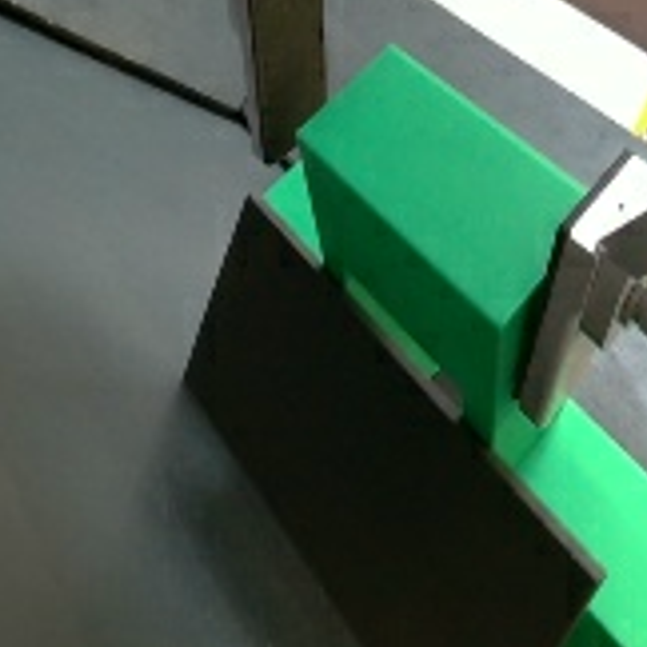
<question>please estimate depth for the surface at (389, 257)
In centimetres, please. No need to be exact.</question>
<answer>Around 13 cm.</answer>
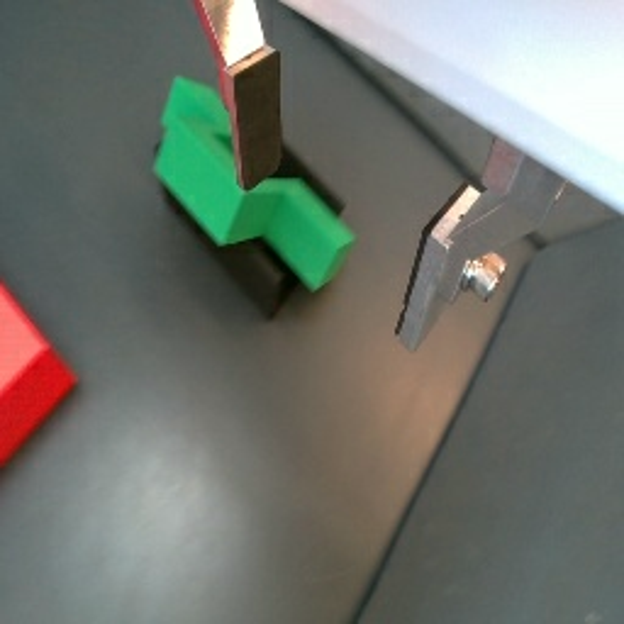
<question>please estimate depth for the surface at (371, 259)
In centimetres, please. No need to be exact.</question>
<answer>Around 34 cm.</answer>
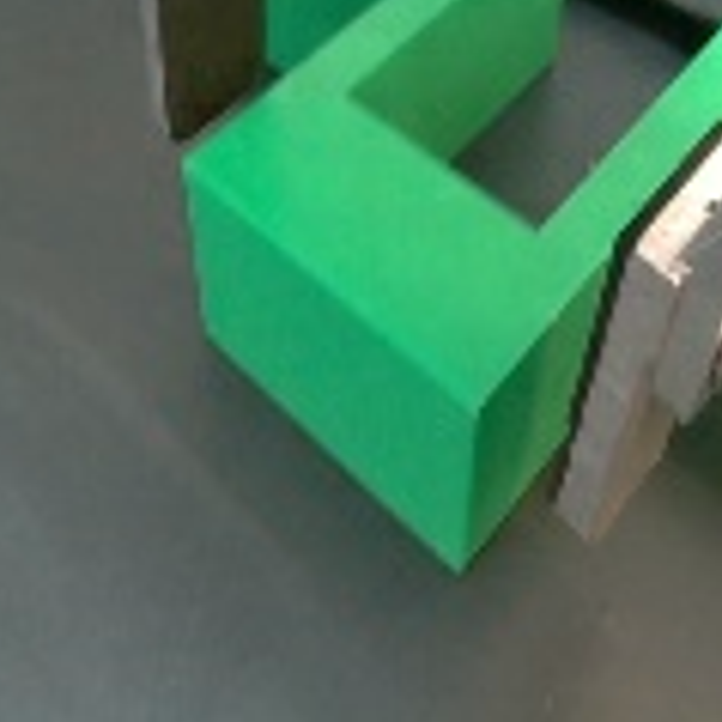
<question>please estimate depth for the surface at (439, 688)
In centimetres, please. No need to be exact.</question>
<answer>Around 14 cm.</answer>
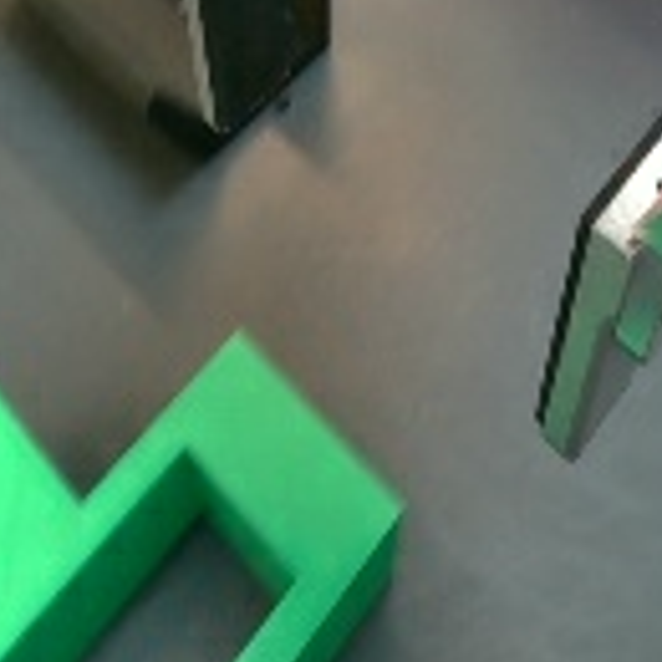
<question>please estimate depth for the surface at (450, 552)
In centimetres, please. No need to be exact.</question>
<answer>Around 23 cm.</answer>
